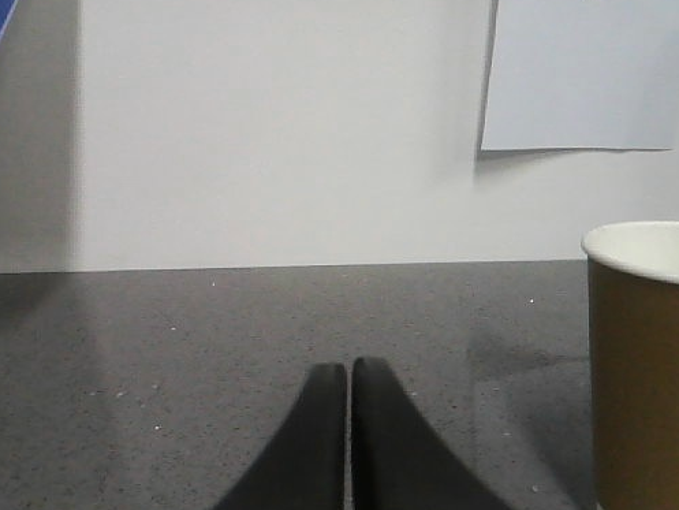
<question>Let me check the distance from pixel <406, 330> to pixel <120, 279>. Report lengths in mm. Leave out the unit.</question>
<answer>283</answer>
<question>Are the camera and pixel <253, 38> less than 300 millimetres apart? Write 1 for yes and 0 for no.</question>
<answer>0</answer>
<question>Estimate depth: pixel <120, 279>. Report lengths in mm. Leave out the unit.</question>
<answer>634</answer>
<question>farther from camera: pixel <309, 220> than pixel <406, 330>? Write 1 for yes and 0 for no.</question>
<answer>1</answer>
